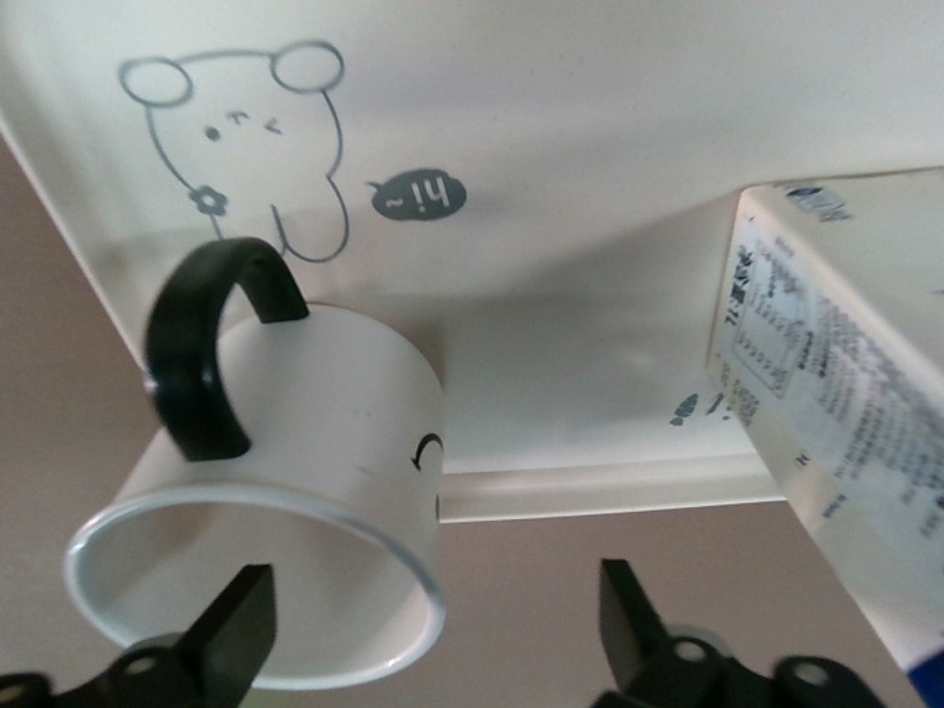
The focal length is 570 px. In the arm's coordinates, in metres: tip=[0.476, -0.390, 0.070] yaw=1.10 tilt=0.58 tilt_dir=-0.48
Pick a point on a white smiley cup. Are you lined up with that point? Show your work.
White smiley cup: at (329, 500)
Where the gripper would land: (441, 576)
Gap right in the image ≈ -0.022 m
Gap up in the image ≈ 0.048 m
Image right, in the arm's axes = (cos(yaw), sin(yaw)) = (cos(1.10), sin(1.10)) = (0.454, 0.891)
Image up, in the arm's axes = (-sin(yaw), cos(yaw)) = (-0.891, 0.454)
Move = gap right × image right + gap up × image up = -0.022 × (0.454, 0.891) + 0.048 × (-0.891, 0.454) = (-0.053, 0.002) m
New position = tip + move = (0.476, -0.390) + (-0.053, 0.002) = (0.423, -0.388) m
Distance to move = √((-0.053)² + 0.002²) = 0.053 m
Lined up (within 0.02 m)? 0.053 ≥ 0.02, so no
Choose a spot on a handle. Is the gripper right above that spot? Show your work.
Handle: at (185, 384)
Where the gripper would land: (441, 576)
Gap right in the image ≈ -0.047 m
Gap up in the image ≈ 0.077 m
Image right, in the arm's axes = (cos(yaw), sin(yaw)) = (cos(1.10), sin(1.10)) = (0.454, 0.891)
Image up, in the arm's axes = (-sin(yaw), cos(yaw)) = (-0.891, 0.454)
Move = gap right × image right + gap up × image up = -0.047 × (0.454, 0.891) + 0.077 × (-0.891, 0.454) = (-0.090, -0.007) m
New position = tip + move = (0.476, -0.390) + (-0.090, -0.007) = (0.386, -0.397) m
Distance to move = √((-0.090)² + (-0.007)²) = 0.090 m
Lined up (within 0.02 m)? 0.090 ≥ 0.02, so no
